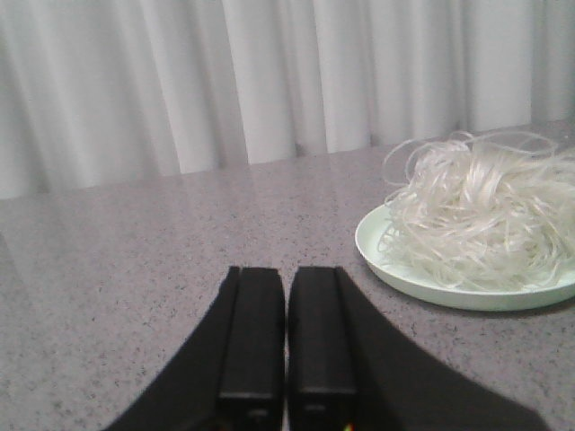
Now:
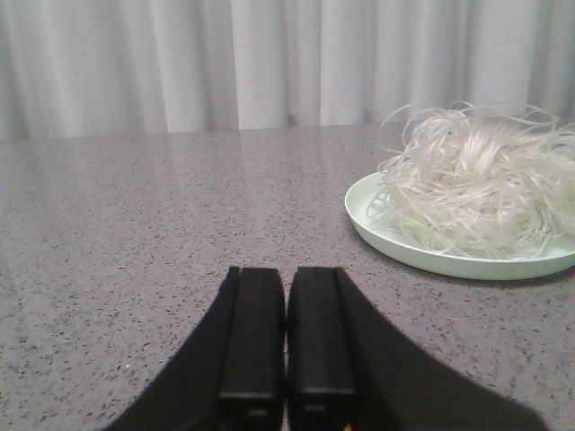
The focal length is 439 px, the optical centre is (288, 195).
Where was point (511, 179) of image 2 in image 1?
[515, 207]
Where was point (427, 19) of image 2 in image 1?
[422, 43]
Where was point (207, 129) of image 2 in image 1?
[218, 167]
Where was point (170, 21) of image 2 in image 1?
[174, 68]
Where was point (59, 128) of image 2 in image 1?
[77, 179]
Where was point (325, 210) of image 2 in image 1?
[338, 246]
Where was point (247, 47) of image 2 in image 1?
[250, 86]
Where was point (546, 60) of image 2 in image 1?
[545, 70]
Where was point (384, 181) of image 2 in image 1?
[392, 217]
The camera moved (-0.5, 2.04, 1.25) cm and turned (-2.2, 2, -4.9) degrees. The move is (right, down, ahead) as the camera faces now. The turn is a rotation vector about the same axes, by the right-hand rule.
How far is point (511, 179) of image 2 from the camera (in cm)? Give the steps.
Match in image 1: (515, 207)
Lens distortion: small
Corrected for the turn = (515, 207) rotated by (2.2, -2, 4.9) degrees = (495, 208)
Shift in y = 208 - 179 = 29 px
Pixels from centre = 208 - 195 = 13 px
Depth = (focal length * move down - pixels from centre * move ahead) / shift = (439 * 2.04 - 13 * 1.25) / 29 = (895.56 - 16.25) / 29 = 879.31 / 29 = 30.3 cm
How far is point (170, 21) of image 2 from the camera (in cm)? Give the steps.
Match in image 1: (174, 68)
Lens distortion: small
Corrected for the turn = (174, 68) rotated by (2.2, -2, 4.9) degrees = (168, 38)
Shift in y = 38 - 21 = 17 px
Pixels from centre = 38 - 195 = -157 px
Depth = (focal length * move down - pixels from centre * move ahead) / shift = (439 * 2.04 - (-157) * 1.25) / 17 = (895.56 - (-196.25)) / 17 = 1091.81 / 17 = 64.2 cm
